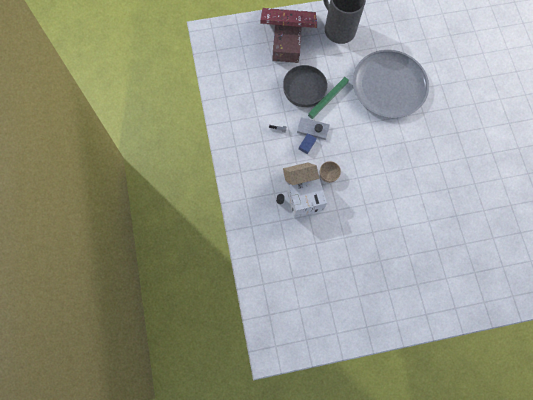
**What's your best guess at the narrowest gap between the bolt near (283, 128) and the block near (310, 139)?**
4 cm

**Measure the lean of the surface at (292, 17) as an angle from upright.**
53 deg

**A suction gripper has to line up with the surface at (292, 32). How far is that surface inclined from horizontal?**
0 deg

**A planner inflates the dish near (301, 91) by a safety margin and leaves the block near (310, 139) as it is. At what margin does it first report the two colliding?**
6 cm

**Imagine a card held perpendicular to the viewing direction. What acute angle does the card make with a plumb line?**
72 deg

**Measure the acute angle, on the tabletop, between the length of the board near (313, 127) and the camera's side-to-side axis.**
15 deg

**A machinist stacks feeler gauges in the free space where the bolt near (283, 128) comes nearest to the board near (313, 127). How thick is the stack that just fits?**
2 cm

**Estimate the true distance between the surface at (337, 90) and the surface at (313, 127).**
10 cm

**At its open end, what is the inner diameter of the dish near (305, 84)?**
9 cm

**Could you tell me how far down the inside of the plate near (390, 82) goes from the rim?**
1 cm

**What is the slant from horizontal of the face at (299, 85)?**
0 deg

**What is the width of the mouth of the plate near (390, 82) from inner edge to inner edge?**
15 cm

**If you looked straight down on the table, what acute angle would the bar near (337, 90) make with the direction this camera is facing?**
38 deg

